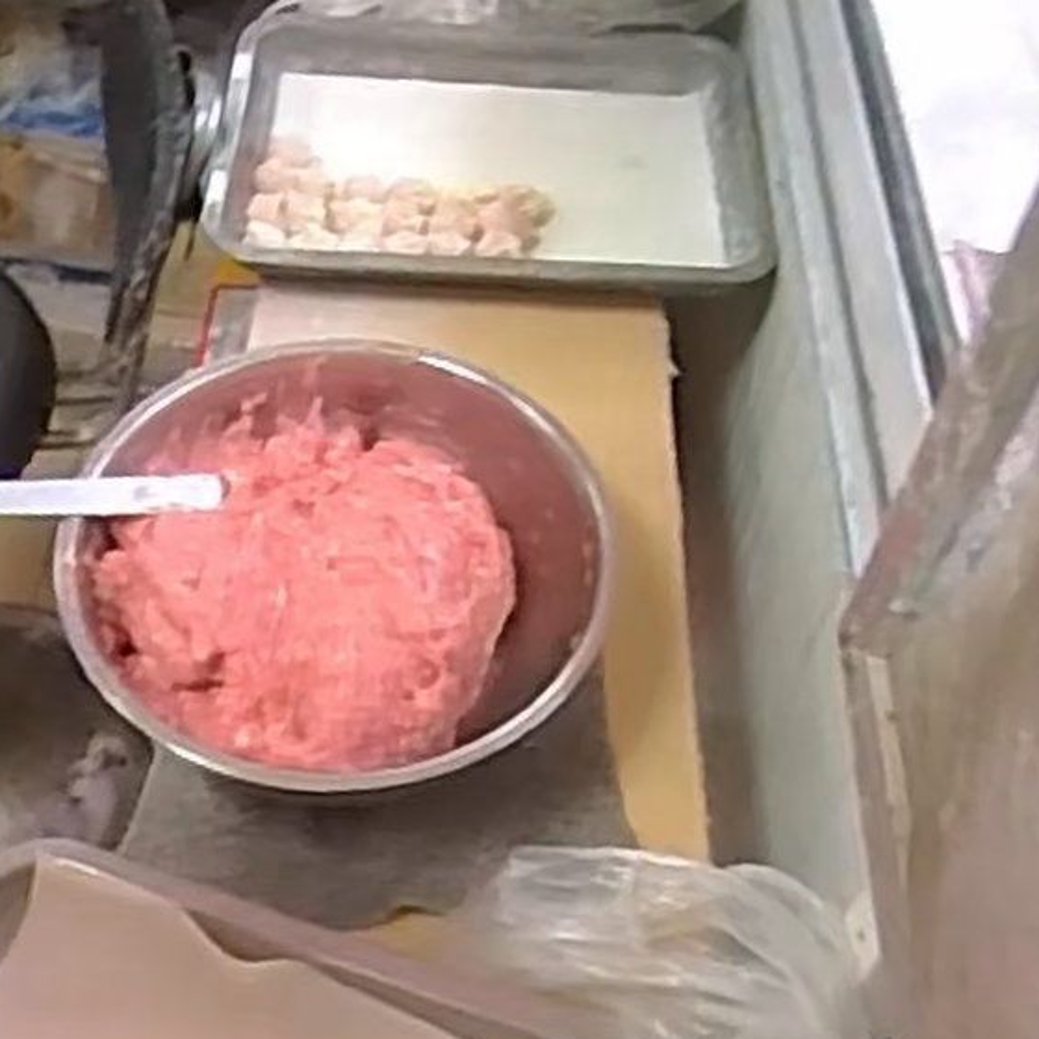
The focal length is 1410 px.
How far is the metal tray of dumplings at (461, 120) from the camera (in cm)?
94.6
